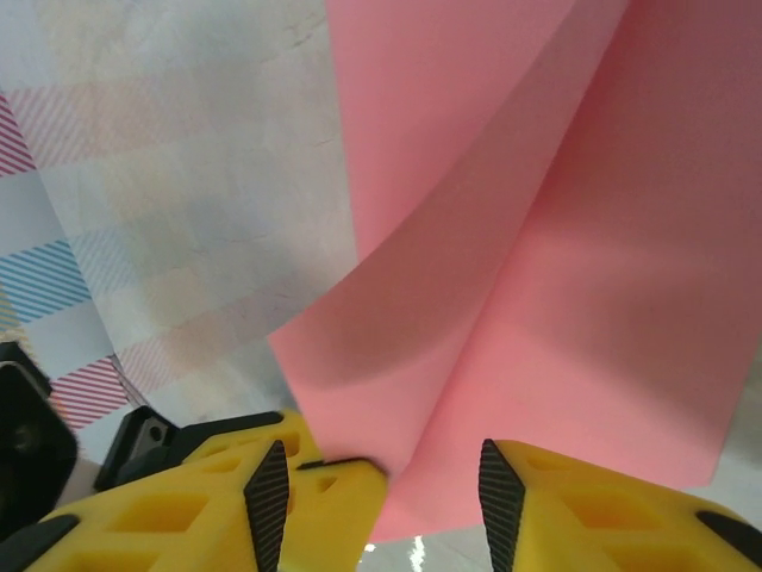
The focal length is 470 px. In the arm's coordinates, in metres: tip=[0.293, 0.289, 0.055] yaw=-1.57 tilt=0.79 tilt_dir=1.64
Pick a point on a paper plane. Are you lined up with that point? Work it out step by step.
Paper plane: at (560, 262)
Spot straight below the gripper: (504, 363)
Offset right in the image ≈ 0.010 m
Offset up in the image ≈ 0.032 m
Image right, in the arm's axes = (cos(yaw), sin(yaw)) = (cos(-1.57), sin(-1.57)) = (0.001, -1.000)
Image up, in the arm's axes = (-sin(yaw), cos(yaw)) = (1.000, 0.001)
Move = offset right × image right + offset up × image up = 0.010 × (0.001, -1.000) + 0.032 × (1.000, 0.001) = (0.032, -0.010) m
Goal = tip + move = (0.293, 0.289) + (0.032, -0.010) = (0.325, 0.279) m
Length of the move = √(0.032² + (-0.010)²) = 0.034 m
Lined up (within 0.02 m)? 0.034 ≥ 0.02, so no
